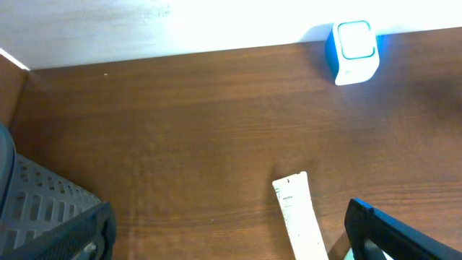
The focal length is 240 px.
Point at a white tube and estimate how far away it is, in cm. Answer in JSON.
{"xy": [291, 186], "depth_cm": 44.1}
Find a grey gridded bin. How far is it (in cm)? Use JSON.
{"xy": [42, 199], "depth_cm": 27.5}
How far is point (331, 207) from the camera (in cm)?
44.6
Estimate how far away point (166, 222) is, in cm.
45.0
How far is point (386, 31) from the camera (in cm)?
60.5
